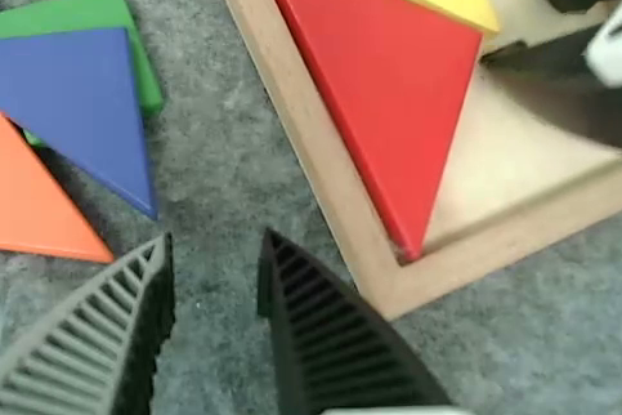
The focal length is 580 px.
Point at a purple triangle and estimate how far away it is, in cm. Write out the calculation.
Pixel: (63, 85)
Edge pixels: (37, 136), (112, 28)
Apparent span = √((112 − 37)² + (136 − 28)²) = 131 px
Real span ≈ 3.1 cm
Distance = focal length × real span ÷ apparent span = 580 × 3.1 ÷ 131 = 13.7 cm
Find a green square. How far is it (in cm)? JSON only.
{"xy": [95, 8], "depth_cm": 14.4}
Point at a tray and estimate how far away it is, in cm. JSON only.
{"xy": [527, 184], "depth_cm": 15.6}
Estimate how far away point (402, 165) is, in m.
0.15
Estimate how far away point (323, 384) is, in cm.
9.3
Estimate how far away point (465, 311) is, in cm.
14.4
